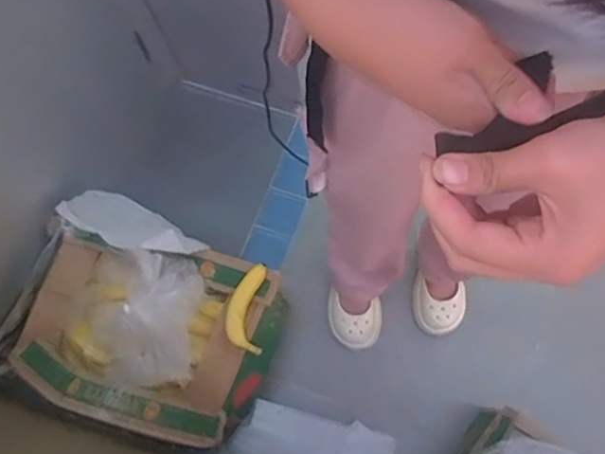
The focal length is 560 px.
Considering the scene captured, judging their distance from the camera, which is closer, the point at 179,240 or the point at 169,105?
the point at 179,240

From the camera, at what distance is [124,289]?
1.04m

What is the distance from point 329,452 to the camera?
119.6 centimetres

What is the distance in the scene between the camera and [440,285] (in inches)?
47.41

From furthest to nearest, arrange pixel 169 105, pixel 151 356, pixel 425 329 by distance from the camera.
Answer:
pixel 169 105 → pixel 425 329 → pixel 151 356

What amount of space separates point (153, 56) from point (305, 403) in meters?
0.88

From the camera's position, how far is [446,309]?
1.21 meters

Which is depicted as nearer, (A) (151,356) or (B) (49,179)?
(A) (151,356)

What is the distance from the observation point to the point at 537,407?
1.32m

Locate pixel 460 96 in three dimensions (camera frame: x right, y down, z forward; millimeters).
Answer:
(80, -66, 267)

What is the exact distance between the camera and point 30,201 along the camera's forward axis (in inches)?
48.59

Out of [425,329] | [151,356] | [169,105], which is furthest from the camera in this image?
[169,105]

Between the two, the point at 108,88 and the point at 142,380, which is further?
the point at 108,88

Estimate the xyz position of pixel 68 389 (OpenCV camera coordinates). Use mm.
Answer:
(-414, 285, 1120)

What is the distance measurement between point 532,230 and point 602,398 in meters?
1.35

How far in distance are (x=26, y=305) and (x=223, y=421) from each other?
18.56 inches

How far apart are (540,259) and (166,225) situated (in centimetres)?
94.8

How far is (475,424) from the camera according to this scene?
1.21 m

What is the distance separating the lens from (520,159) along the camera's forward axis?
0.763 ft

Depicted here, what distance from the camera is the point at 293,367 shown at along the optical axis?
1272 millimetres

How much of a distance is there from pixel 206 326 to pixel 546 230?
962 mm

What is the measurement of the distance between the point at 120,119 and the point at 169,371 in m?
0.62

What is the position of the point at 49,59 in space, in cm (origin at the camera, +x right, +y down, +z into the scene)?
(-49.9, -33.9, 115.3)
